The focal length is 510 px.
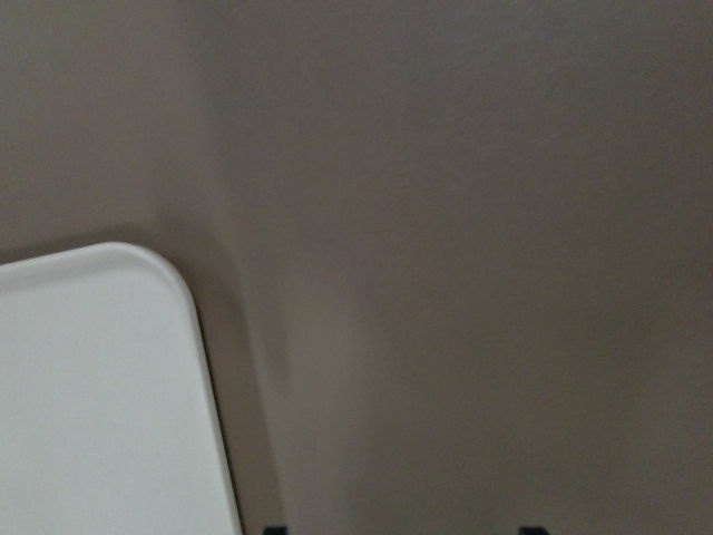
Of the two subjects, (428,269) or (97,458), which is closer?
(428,269)

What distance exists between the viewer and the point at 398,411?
21.4 cm

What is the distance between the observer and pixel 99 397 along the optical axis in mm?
245

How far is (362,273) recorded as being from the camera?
21.1 centimetres

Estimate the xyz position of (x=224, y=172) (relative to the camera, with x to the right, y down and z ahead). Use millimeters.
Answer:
(-57, -40, 219)

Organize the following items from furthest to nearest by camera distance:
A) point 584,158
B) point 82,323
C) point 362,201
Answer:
point 82,323 → point 362,201 → point 584,158

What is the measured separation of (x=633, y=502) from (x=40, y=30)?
1.049 ft

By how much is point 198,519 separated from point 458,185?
192 mm

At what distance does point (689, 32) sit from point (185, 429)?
253mm

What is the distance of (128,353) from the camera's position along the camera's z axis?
238 millimetres

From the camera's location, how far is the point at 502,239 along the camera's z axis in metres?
0.196

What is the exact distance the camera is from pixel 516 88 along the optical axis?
18.9 centimetres

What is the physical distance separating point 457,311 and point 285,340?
7.4 centimetres

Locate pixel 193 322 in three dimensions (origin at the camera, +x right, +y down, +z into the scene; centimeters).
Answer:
(-7.1, 2.5, 22.4)

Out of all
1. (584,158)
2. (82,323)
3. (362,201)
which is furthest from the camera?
(82,323)

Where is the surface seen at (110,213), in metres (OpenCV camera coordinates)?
(-0.112, -0.024, 0.234)

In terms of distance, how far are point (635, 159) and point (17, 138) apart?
0.874ft

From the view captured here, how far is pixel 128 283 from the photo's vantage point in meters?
0.232

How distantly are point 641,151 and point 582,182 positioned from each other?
0.022m

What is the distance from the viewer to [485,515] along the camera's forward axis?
211 millimetres

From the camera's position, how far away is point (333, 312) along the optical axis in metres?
0.215

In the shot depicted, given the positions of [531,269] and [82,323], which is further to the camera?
[82,323]
